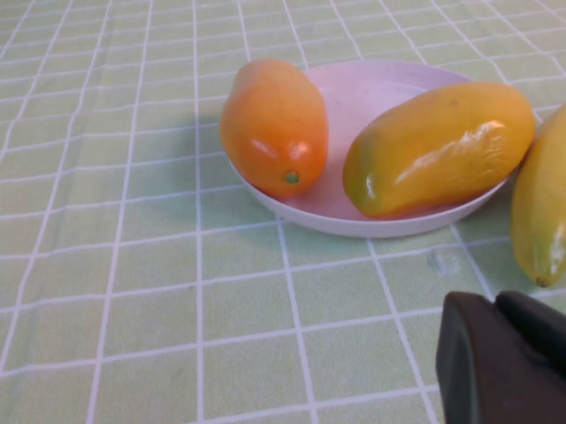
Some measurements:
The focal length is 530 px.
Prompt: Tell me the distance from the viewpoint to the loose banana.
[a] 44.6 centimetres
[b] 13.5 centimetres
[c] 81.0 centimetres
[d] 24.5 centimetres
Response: [d] 24.5 centimetres

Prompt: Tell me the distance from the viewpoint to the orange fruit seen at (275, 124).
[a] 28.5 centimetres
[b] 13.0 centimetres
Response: [a] 28.5 centimetres

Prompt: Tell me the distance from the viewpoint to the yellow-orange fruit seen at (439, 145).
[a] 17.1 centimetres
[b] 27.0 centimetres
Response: [b] 27.0 centimetres

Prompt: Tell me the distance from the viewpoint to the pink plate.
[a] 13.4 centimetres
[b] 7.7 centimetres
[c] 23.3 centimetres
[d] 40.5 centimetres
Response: [d] 40.5 centimetres

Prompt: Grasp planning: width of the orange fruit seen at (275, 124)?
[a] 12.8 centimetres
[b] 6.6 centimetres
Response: [b] 6.6 centimetres

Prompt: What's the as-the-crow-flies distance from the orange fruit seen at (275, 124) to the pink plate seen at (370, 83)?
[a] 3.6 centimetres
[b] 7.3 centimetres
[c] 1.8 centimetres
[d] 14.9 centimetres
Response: [d] 14.9 centimetres

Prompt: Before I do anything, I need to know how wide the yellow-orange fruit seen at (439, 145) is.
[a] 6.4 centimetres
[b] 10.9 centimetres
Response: [a] 6.4 centimetres

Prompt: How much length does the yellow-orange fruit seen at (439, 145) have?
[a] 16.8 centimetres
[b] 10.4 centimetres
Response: [b] 10.4 centimetres

